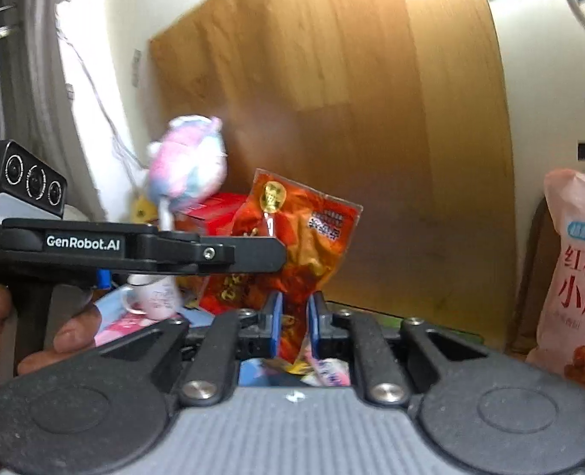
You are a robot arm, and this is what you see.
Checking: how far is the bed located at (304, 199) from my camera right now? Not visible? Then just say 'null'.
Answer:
null
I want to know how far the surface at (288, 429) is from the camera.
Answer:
4.8 cm.
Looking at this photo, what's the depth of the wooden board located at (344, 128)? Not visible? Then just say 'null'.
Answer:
35.9 cm.
